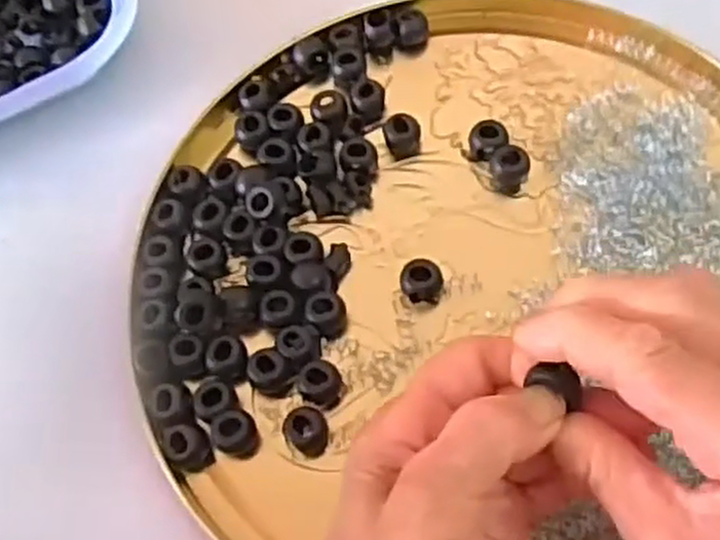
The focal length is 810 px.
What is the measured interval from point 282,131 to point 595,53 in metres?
0.156

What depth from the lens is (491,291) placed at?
1.123ft

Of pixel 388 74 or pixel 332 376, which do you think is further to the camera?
pixel 388 74

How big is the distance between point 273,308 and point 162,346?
0.157 feet

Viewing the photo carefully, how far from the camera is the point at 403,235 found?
358 mm

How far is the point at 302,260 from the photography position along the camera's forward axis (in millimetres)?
348

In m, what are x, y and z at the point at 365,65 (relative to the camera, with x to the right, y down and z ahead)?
(0.002, -0.098, 0.388)

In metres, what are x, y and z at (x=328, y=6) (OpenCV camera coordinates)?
(-0.017, -0.143, 0.441)

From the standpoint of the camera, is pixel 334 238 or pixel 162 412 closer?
pixel 162 412

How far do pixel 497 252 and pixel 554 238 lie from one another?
0.025m

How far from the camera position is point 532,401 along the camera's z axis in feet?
0.802

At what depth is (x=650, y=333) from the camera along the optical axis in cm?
22.1

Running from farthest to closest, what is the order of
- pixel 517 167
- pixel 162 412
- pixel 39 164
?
pixel 39 164 > pixel 517 167 > pixel 162 412

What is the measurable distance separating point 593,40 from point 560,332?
208 millimetres

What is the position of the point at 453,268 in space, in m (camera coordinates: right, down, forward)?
(0.040, -0.001, 0.348)

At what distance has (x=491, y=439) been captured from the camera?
0.760 ft

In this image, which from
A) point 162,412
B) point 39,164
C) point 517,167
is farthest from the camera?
point 39,164

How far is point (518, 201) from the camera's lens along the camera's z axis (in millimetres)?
359

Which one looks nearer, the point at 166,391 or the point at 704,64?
the point at 166,391

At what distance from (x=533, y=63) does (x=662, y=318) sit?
0.200m

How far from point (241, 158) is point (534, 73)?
14.6cm

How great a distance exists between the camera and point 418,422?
254 mm

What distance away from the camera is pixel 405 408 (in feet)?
0.842
